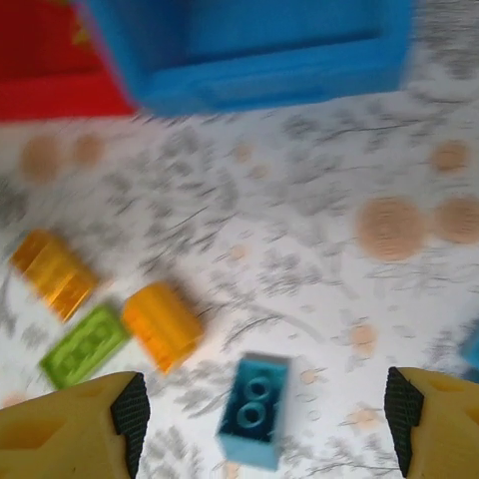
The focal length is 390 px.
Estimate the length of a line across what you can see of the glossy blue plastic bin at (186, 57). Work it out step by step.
Real size: about 15.1 cm
Edge pixels: (107, 57), (406, 57)
Size in pixels = 406 - 107 = 299 px
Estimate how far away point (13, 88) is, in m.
0.252
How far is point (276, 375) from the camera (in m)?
0.231
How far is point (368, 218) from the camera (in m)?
0.238
